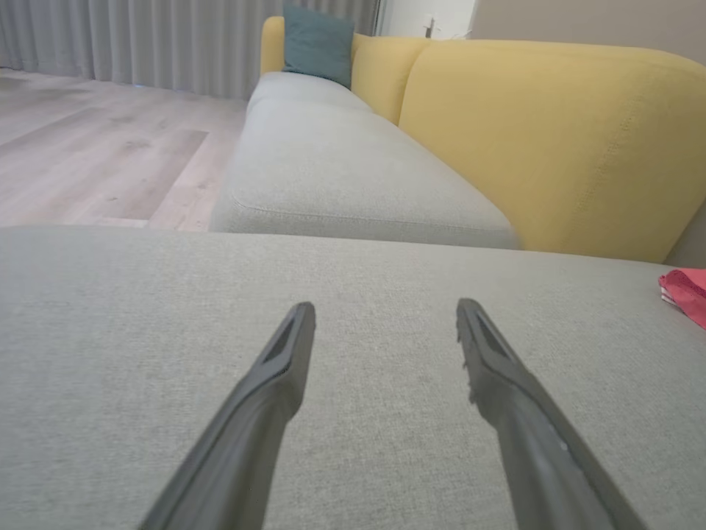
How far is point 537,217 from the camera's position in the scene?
690 mm

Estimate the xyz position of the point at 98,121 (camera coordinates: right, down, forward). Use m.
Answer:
(-1.373, -0.777, 2.040)

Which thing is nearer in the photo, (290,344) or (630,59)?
(290,344)

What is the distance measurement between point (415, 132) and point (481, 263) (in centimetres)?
106.1

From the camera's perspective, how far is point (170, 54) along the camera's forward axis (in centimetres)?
309.5

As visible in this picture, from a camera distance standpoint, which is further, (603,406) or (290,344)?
(603,406)

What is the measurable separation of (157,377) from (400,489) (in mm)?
153

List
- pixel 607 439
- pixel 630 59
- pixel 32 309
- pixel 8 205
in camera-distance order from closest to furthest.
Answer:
1. pixel 607 439
2. pixel 32 309
3. pixel 630 59
4. pixel 8 205

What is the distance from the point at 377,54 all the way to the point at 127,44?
2.331 meters

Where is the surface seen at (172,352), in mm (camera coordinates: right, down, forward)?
(-114, 56, 235)

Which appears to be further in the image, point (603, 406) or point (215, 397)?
point (603, 406)

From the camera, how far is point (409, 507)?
169mm

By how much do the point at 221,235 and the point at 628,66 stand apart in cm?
68.2

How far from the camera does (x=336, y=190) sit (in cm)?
62.6

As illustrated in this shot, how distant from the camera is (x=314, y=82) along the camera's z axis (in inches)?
81.59

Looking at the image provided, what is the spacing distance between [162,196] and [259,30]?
2475 millimetres

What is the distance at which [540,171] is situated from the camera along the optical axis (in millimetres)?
690

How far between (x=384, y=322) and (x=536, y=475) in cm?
22.6

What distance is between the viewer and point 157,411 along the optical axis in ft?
0.650

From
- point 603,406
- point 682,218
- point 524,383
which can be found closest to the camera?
point 524,383

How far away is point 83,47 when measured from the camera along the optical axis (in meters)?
2.977

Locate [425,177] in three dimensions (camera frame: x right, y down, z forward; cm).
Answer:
(15.3, -18.4, 75.5)

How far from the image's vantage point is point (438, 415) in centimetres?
21.4
